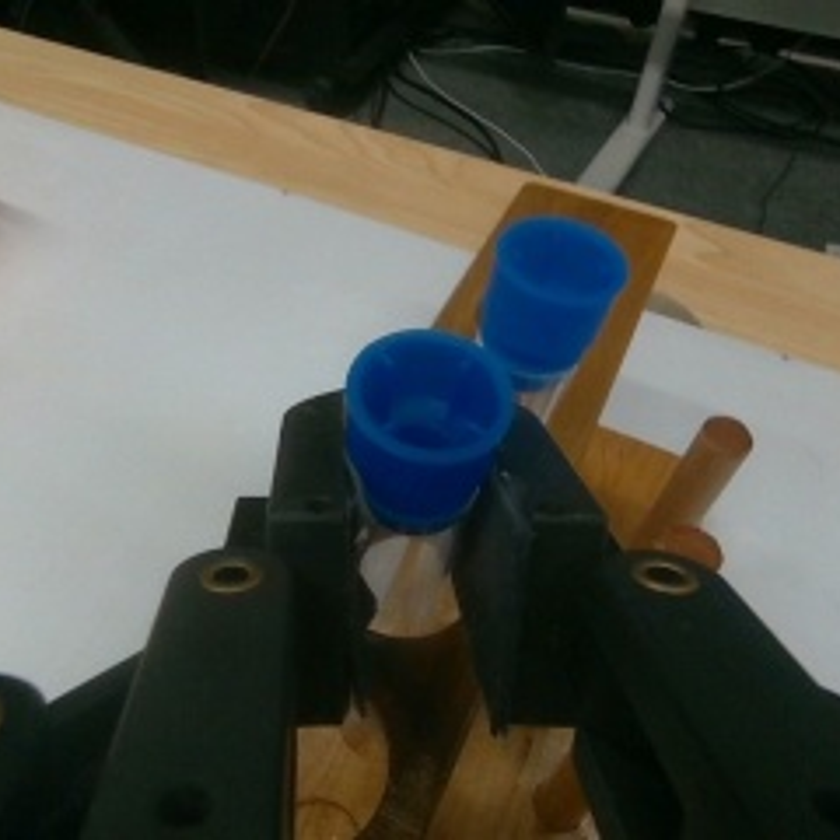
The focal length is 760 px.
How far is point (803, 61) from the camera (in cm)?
166.0
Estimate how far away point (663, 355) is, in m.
0.26
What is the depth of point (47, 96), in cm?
42.3
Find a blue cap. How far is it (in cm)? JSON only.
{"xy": [428, 393], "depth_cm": 8.8}
